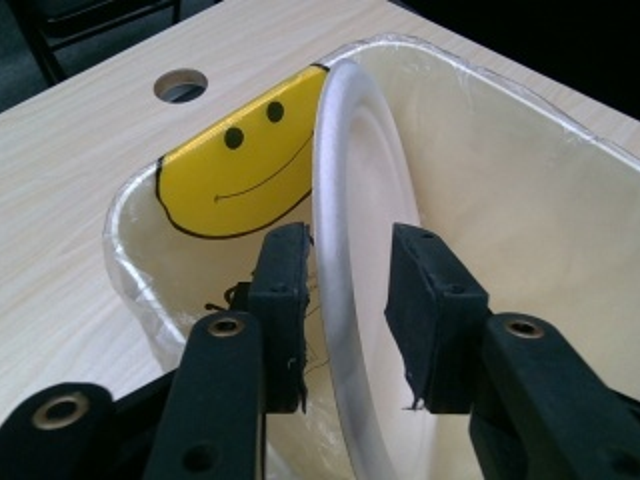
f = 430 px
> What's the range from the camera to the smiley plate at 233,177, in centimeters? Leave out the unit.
17.2
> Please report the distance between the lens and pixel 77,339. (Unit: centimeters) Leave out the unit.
26.5
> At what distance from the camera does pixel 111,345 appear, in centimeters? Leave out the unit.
26.3
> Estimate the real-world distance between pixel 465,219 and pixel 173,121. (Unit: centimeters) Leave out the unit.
26.4
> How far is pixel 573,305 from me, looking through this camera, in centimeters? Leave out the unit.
20.2
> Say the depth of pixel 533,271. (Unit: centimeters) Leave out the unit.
21.4
